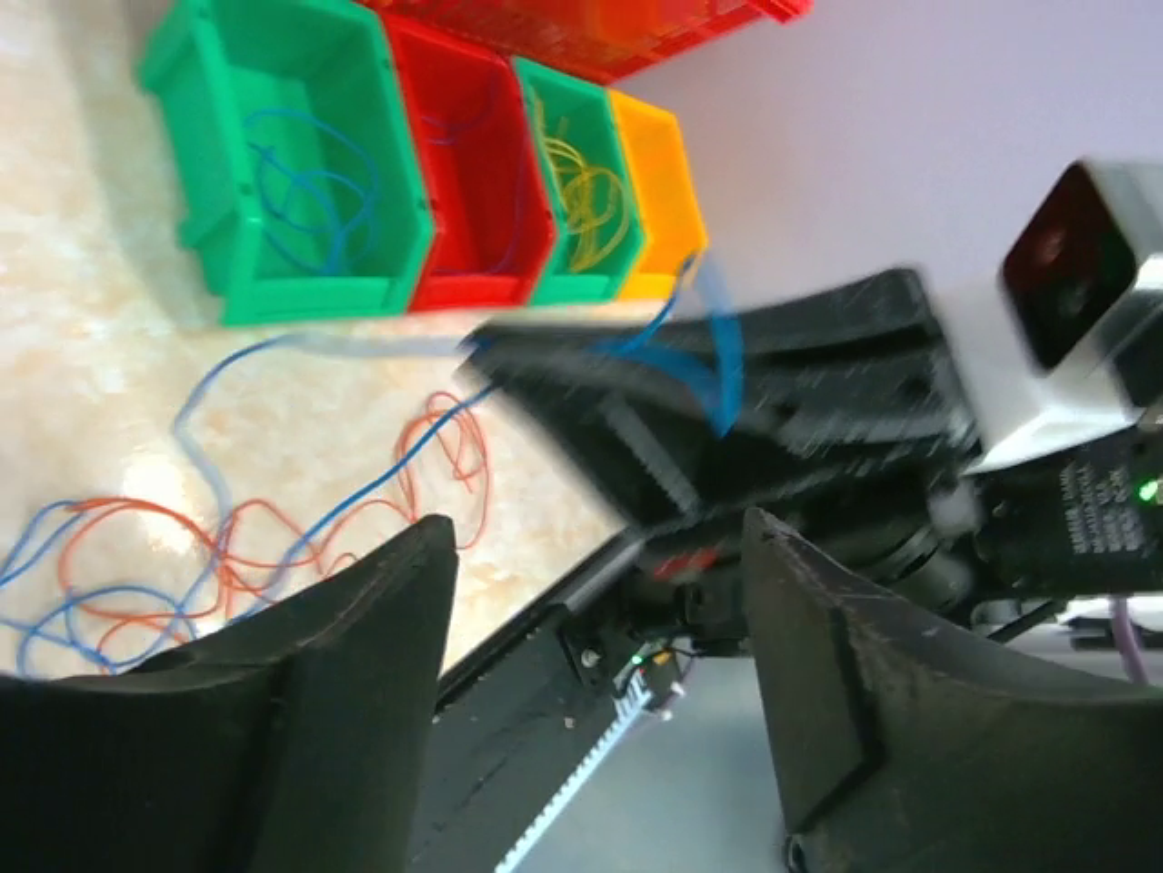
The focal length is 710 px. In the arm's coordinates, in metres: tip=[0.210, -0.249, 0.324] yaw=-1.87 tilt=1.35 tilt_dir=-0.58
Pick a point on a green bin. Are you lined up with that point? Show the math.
Green bin: pixel (309, 222)
Going straight down, the gripper lands at: (110, 618)
Error right in the image ≈ 0.060 m
Error up in the image ≈ 0.255 m
Image right, in the arm's axes = (cos(yaw), sin(yaw)) = (cos(-1.87), sin(-1.87)) = (-0.295, -0.956)
Image up, in the arm's axes = (-sin(yaw), cos(yaw)) = (0.956, -0.295)
Move = error right × image right + error up × image up = 0.060 × (-0.295, -0.956) + 0.255 × (0.956, -0.295) = (0.226, -0.133) m
New position = tip + move = (0.210, -0.249) + (0.226, -0.133) = (0.436, -0.382) m
Length of the move = √(0.226² + (-0.133)²) = 0.262 m
Lined up (within 0.02 m)? 0.262 ≥ 0.02, so no
